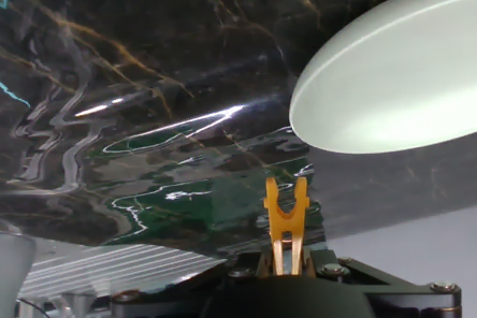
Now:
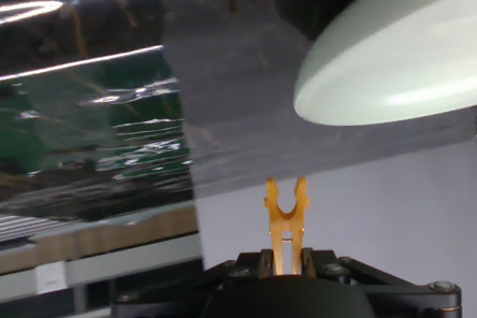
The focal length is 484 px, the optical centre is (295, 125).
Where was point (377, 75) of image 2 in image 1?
[377, 113]
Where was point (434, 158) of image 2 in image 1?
out of view
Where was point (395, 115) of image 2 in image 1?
[408, 143]
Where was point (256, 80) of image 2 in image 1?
hidden
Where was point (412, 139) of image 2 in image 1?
out of view
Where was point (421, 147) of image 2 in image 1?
out of view
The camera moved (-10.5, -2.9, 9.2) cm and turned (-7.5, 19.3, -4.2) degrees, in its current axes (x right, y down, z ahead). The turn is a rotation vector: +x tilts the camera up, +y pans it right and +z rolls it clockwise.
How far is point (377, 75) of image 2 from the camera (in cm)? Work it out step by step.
Same point in image 1: (377, 113)
Lens distortion: small
Without the rotation = (377, 113) rotated by (7.5, -19.3, 4.2) degrees = (215, 49)
Shift in x = 215 − 377 = -162 px
Pixels from centre = 215 − 295 = -80 px
Depth = (focal length × move right − pixels from centre × move ahead) ÷ shift = (484 × (-10.5) − (-80) × 9.2) ÷ (-162) = (-5082 − (-736)) ÷ (-162) = -4346 ÷ (-162) = 26.8 cm
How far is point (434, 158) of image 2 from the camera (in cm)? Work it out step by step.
Same point in image 1: out of view, so can't triangulate
Depth ≈ 93.5 cm
